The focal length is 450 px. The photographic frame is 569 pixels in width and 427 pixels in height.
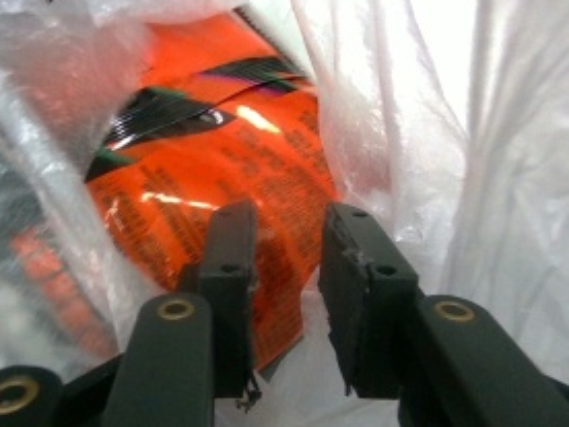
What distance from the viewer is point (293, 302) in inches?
3.94

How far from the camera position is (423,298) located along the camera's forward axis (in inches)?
2.90

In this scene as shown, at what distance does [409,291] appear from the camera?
73 mm

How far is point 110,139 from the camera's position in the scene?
0.322ft

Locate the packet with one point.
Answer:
[219,168]

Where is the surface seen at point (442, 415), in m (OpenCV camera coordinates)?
(0.021, 0.027, 0.062)

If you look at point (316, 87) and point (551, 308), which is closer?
point (316, 87)

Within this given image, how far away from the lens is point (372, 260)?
0.249 ft

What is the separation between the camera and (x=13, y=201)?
10.2 cm

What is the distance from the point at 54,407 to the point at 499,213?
8.18 inches

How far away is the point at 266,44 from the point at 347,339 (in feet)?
0.343

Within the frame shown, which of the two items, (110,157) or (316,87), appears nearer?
(110,157)

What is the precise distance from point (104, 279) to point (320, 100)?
7.9cm

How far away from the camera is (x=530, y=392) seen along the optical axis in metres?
0.054

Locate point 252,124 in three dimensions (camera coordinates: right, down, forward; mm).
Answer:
(-9, -25, 125)

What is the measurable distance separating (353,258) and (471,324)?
0.069ft

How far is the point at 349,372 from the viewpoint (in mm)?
79

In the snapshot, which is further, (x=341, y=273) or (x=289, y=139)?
(x=289, y=139)
